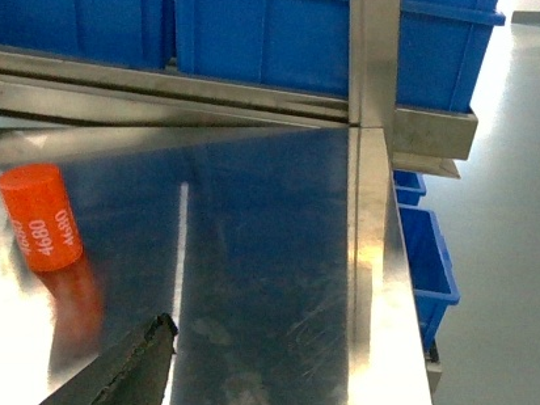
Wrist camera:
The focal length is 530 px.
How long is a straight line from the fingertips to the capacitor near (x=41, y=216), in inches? 16.2
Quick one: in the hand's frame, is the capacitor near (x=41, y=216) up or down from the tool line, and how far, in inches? 5.8 down
